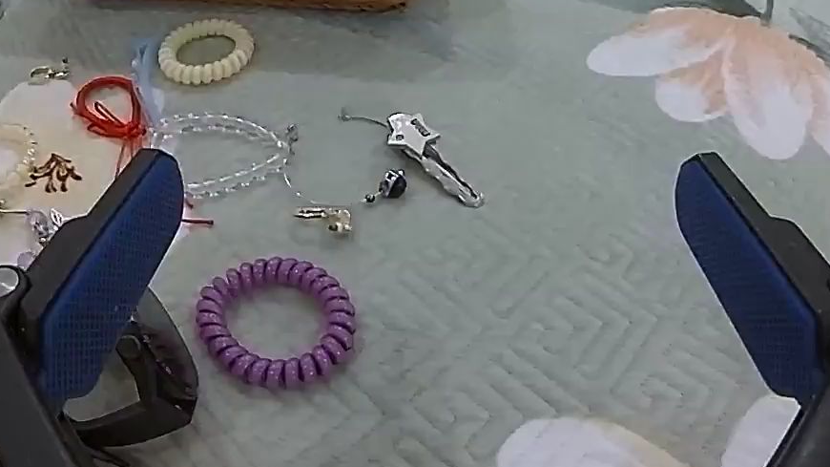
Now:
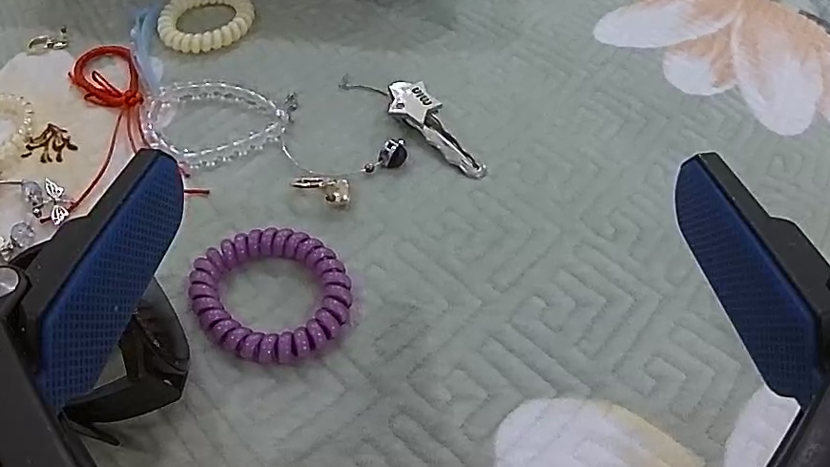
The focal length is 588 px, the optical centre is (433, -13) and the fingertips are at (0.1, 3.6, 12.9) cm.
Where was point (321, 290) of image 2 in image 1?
[325, 317]
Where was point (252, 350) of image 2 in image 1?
[259, 376]
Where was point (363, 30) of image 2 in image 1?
[360, 61]
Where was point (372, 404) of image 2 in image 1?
[377, 426]
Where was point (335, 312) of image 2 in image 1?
[339, 338]
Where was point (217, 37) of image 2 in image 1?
[217, 69]
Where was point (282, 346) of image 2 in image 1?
[289, 371]
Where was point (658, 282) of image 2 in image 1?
[653, 304]
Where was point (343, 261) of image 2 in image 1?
[346, 289]
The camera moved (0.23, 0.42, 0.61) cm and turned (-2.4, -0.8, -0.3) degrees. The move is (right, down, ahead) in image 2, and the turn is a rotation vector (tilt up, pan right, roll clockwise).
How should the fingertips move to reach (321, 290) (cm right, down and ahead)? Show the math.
Same point in image 1: (325, 317)
Lens distortion: too large to triangulate
Depth ≈ 17.7 cm
Right of the camera ≈ -3.8 cm
Down from the camera ≈ 10.2 cm
Offset = (right, down, depth) − fingertips = (-3.8, 10.2, 17.7) − (0.1, 3.6, 12.9) = (-3.9, 6.6, 4.8) cm
Between the fingers? no
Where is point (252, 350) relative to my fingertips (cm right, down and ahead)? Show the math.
Same point in image 1: (259, 376)
Lens distortion: too large to triangulate
Depth ≈ 14.9 cm
Right of the camera ≈ -5.5 cm
Down from the camera ≈ 11.1 cm
Offset = (right, down, depth) − fingertips = (-5.5, 11.1, 14.9) − (0.1, 3.6, 12.9) = (-5.6, 7.5, 2.0) cm
Between the fingers? no
